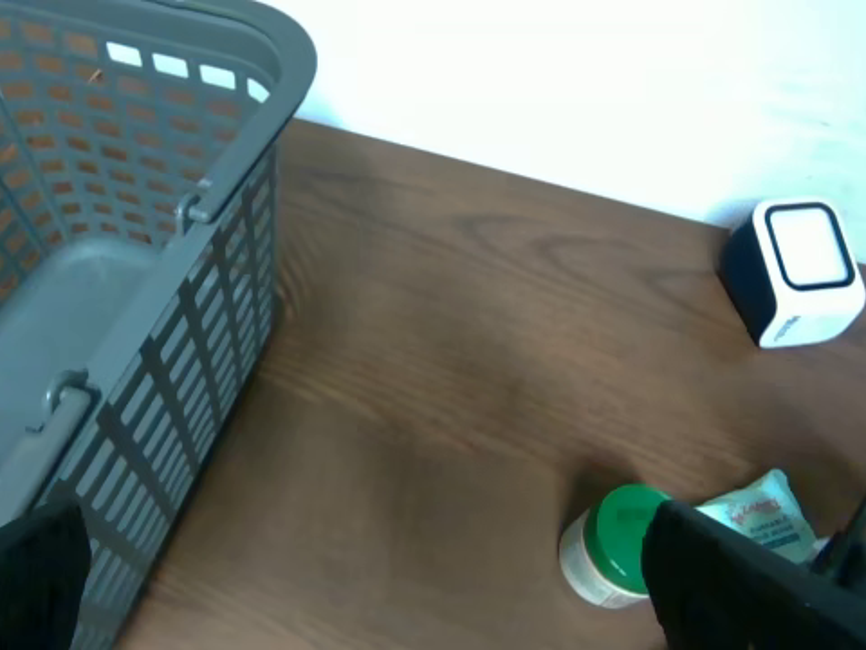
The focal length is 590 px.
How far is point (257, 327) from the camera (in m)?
0.447
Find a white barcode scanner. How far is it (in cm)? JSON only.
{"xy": [787, 268], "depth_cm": 52.2}
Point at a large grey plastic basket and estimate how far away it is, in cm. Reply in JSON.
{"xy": [29, 170], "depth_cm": 47.5}
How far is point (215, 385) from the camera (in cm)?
39.0
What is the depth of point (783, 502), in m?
0.440
